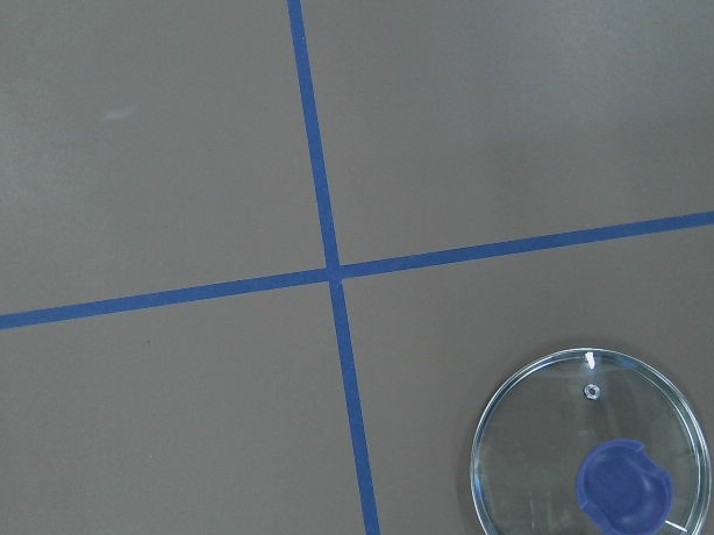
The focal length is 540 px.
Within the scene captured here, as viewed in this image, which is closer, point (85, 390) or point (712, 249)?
point (85, 390)

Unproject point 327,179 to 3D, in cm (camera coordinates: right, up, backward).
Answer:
(-2.3, 6.7, -41.0)

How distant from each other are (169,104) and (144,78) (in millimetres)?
28

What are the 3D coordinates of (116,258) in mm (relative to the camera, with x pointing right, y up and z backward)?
(-177, 6, -397)

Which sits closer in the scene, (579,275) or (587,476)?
(587,476)

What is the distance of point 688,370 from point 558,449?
117mm

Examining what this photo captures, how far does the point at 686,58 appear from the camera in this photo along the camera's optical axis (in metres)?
0.432

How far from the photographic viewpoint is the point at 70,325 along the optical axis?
391 mm

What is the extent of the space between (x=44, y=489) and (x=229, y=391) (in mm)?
145

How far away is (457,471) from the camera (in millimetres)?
390

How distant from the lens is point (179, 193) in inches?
15.92

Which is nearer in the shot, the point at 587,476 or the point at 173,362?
the point at 587,476

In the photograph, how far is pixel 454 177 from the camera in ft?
1.358

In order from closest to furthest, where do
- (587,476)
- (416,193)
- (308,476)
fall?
(587,476) → (308,476) → (416,193)

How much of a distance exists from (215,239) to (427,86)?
0.200m

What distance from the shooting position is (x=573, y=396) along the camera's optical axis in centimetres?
39.5

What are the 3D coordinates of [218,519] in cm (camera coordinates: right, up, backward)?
(-9.8, -17.8, -37.9)

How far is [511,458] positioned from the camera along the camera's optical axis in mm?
389

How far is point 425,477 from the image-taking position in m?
0.388

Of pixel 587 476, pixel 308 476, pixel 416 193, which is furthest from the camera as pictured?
pixel 416 193

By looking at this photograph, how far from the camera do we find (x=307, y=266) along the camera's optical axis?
402 mm

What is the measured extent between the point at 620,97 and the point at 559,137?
60 millimetres

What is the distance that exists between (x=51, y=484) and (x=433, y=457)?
0.271m
